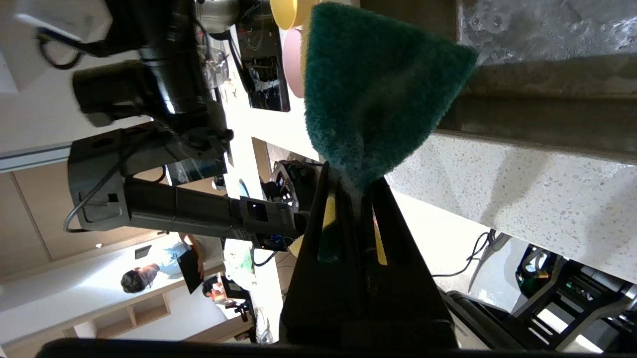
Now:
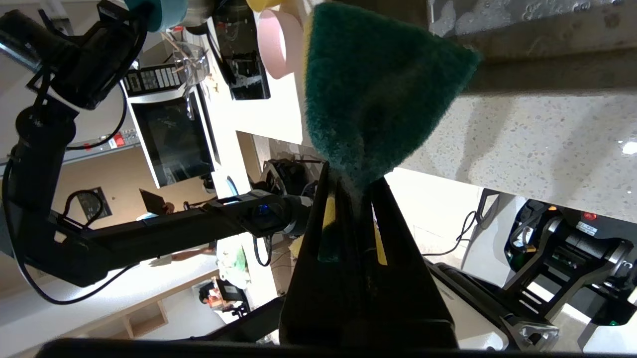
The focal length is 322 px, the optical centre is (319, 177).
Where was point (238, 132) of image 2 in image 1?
[253, 138]
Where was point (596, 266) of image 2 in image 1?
[612, 300]
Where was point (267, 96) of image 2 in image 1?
[286, 110]
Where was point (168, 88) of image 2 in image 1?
hidden
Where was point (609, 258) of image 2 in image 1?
[626, 293]
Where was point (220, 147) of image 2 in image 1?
[233, 150]
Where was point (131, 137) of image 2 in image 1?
hidden
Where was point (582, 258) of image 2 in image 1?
[597, 290]
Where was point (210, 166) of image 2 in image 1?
[223, 167]
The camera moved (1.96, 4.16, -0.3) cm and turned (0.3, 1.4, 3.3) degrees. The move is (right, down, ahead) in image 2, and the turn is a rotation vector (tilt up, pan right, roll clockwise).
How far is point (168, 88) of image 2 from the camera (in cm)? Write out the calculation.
In image 1: hidden, so can't triangulate
Depth by eye: about 124.9 cm
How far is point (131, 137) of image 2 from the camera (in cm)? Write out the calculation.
In image 1: hidden, so can't triangulate
Depth by eye: about 135.7 cm
